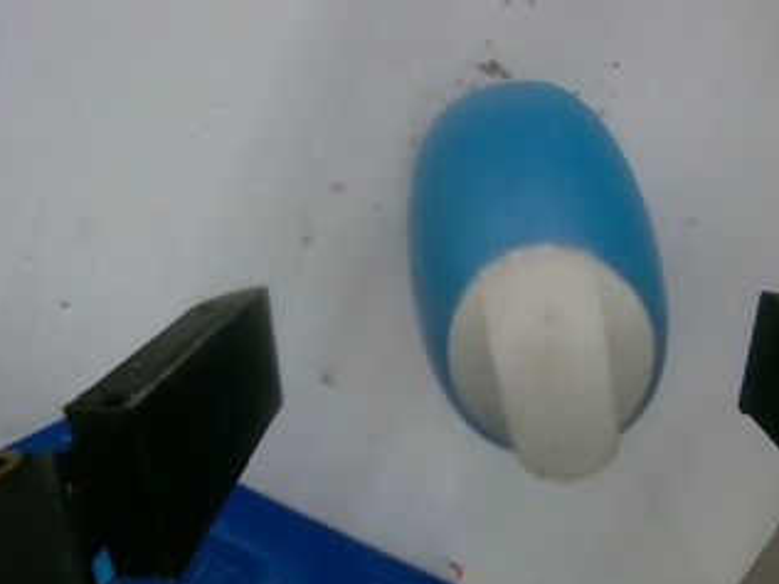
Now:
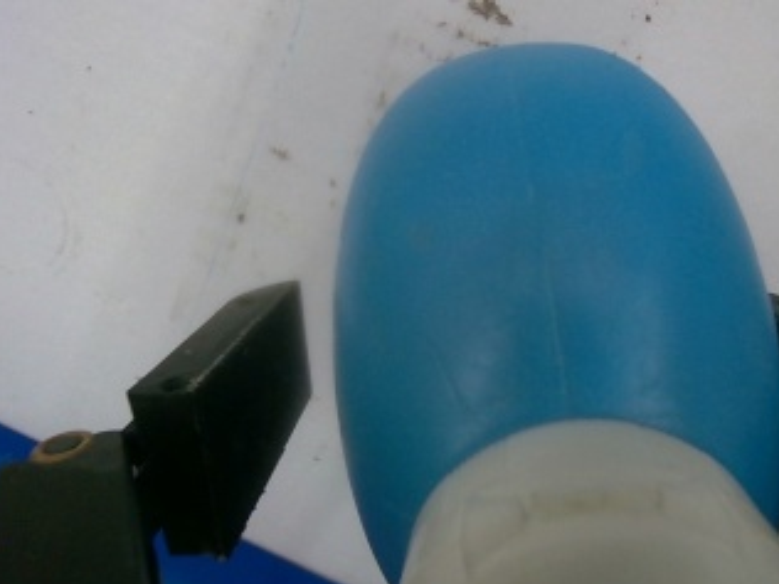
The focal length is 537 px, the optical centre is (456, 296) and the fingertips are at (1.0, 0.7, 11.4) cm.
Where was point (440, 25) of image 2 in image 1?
[457, 82]
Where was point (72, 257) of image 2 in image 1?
[176, 280]
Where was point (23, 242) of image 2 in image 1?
[139, 271]
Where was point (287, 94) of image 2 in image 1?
[341, 142]
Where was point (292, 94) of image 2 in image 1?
[345, 142]
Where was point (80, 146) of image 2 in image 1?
[185, 193]
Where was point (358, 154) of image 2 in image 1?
[400, 182]
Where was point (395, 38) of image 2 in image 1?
[423, 94]
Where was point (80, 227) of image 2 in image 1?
[183, 256]
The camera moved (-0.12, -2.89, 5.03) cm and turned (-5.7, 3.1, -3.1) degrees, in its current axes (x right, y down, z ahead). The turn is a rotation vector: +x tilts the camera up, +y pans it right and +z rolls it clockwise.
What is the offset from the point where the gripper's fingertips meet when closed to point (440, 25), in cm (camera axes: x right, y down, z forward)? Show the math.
Same point in image 1: (457, 82)
Lens distortion: small
Without the rotation = (457, 82) rotated by (5.7, -3.1, 3.1) degrees = (441, 17)
Shift in y = 17 − 25 = -8 px, too small to triangulate
Estimated depth ≈ 19.5 cm
Right of the camera = (x − centre x) × depth / focal length = (440 − 456) × 19.5 / 537 = -0.6 cm
Down from the camera = (y − centre y) × depth / focal length = (25 − 296) × 19.5 / 537 = -9.8 cm
Offset = (right, down, depth) − fingertips = (-0.6, -9.8, 19.5) − (1.0, 0.7, 11.4) = (-1.6, -10.5, 8.1) cm
Would the fingertips close on that exact spot? no
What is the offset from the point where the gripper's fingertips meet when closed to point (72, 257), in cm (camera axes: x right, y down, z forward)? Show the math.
Same point in image 1: (176, 280)
Lens distortion: small
Without the rotation = (176, 280) rotated by (5.7, -3.1, 3.1) degrees = (138, 208)
Shift in x = 138 − 72 = 66 px
Pixels from centre = 138 − 456 = -318 px
Depth = (focal length × move right − pixels from centre × move ahead) / shift = (537 × (-0.12) − (-318) × 5.03) / 66 = (-64.44 − (-1599.54)) / 66 = 1535.1 / 66 = 23.3 cm
Right of the camera = (x − centre x) × depth / focal length = (72 − 456) × 23.3 / 537 = -16.7 cm
Down from the camera = (y − centre y) × depth / focal length = (257 − 296) × 23.3 / 537 = -1.7 cm
Offset = (right, down, depth) − fingertips = (-16.7, -1.7, 23.3) − (1.0, 0.7, 11.4) = (-17.7, -2.4, 11.9) cm
Would the fingertips close on that exact spot? no
